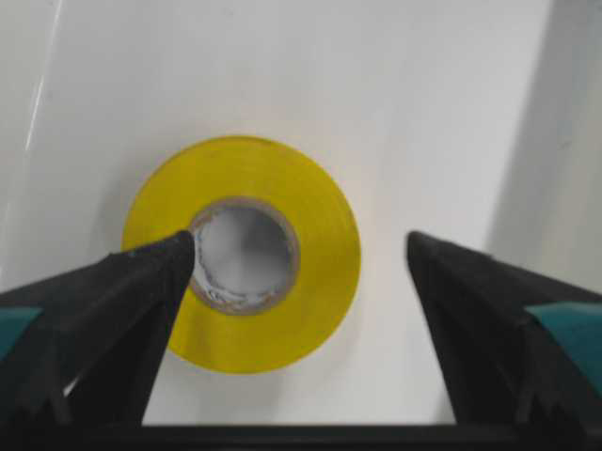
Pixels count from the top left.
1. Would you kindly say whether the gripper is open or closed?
The gripper is open, with a gap between its two fingers.
2. Between the spot at x=55, y=321 and the spot at x=141, y=31, what's closest to the camera?
The spot at x=55, y=321.
3. Depth of the yellow tape @ x=246, y=252 from the viewer?
190 mm.
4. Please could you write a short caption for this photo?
Gripper poised over a roll of tape
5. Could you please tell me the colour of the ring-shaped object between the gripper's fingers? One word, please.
Yellow
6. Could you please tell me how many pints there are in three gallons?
There are 24 pints in three gallons.
7. Tell me the distance from the viewpoint to the spot at x=371, y=31.
203 mm.
